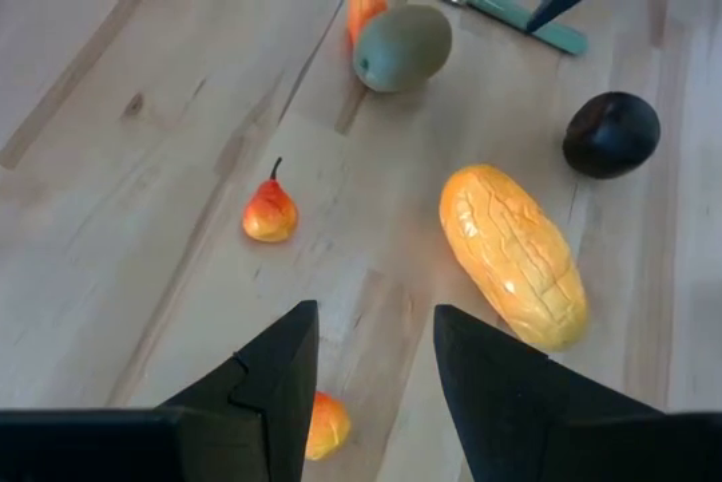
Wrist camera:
(1) Would moving the gripper 120 millimetres in its pointing direction leave it still before the tiny orange fruit at [324, 422]?
Solution: no
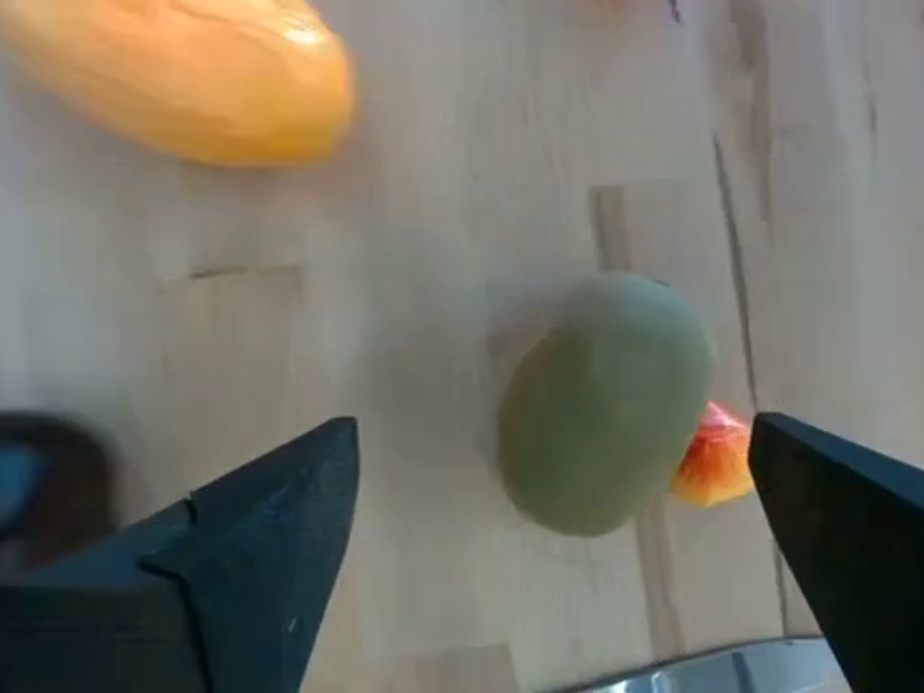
(2) Would moving the gripper 70 millimetres in its pointing direction leave it still before the olive-green fruit at [603, 401]?
Solution: no
